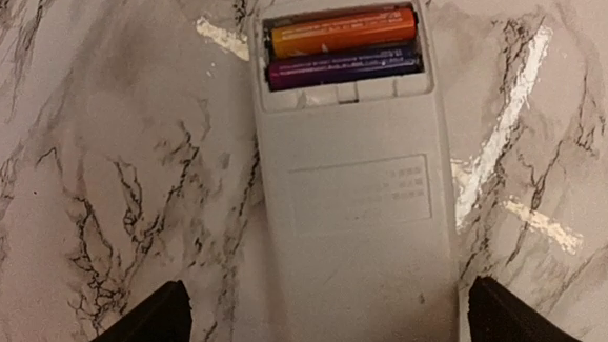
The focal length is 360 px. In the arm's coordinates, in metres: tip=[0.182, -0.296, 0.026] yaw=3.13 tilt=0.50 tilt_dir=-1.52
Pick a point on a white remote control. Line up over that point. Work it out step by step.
White remote control: pixel (355, 154)
Going straight down, the gripper lands at: (329, 304)
Gap right in the image ≈ 0.009 m
Gap up in the image ≈ 0.043 m
Image right, in the arm's axes = (cos(yaw), sin(yaw)) = (cos(3.13), sin(3.13)) = (-1.000, 0.012)
Image up, in the arm's axes = (-sin(yaw), cos(yaw)) = (-0.012, -1.000)
Move = gap right × image right + gap up × image up = 0.009 × (-1.000, 0.012) + 0.043 × (-0.012, -1.000) = (-0.010, -0.043) m
New position = tip + move = (0.182, -0.296) + (-0.010, -0.043) = (0.172, -0.339) m
Distance to move = √((-0.010)² + (-0.043)²) = 0.044 m
Lined up before the move (within 0.02 m)? 0.044 ≥ 0.02, so no
